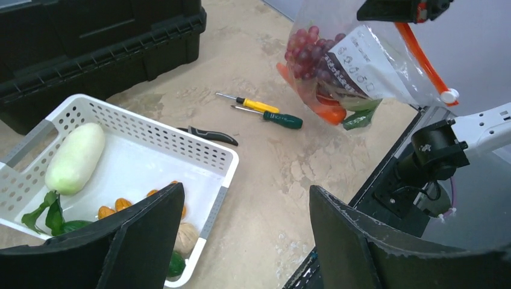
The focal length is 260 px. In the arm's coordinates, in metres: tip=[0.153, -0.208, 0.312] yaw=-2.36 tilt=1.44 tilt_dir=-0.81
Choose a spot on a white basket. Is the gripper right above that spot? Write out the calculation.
White basket: at (155, 155)
Spot straight below the gripper: (220, 271)
Error right in the picture ~ -0.136 m
Error up in the picture ~ 0.189 m
Picture right, in the arm's axes = (cos(yaw), sin(yaw)) = (cos(-2.36), sin(-2.36)) = (-0.710, -0.704)
Picture up, in the arm's axes = (-sin(yaw), cos(yaw)) = (0.704, -0.710)
Move = error right * picture right + error up * picture up = -0.136 * (-0.710, -0.704) + 0.189 * (0.704, -0.710) = (0.230, -0.038) m
Goal = tip + move = (0.153, -0.208) + (0.230, -0.038) = (0.383, -0.246) m
Distance to move = sqrt(0.230**2 + (-0.038)**2) = 0.233 m
Lined up (within 0.02 m)? 0.233 >= 0.02, so no
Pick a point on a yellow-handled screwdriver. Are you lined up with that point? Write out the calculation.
Yellow-handled screwdriver: at (260, 106)
Spot straight below the gripper: (220, 271)
Error right in the picture ~ 0.056 m
Error up in the picture ~ 0.326 m
Picture right, in the arm's axes = (cos(yaw), sin(yaw)) = (cos(-2.36), sin(-2.36)) = (-0.710, -0.704)
Picture up, in the arm's axes = (-sin(yaw), cos(yaw)) = (0.704, -0.710)
Move = error right * picture right + error up * picture up = 0.056 * (-0.710, -0.704) + 0.326 * (0.704, -0.710) = (0.190, -0.271) m
Goal = tip + move = (0.153, -0.208) + (0.190, -0.271) = (0.343, -0.479) m
Distance to move = sqrt(0.190**2 + (-0.271)**2) = 0.331 m
Lined up (within 0.02 m)? 0.331 >= 0.02, so no
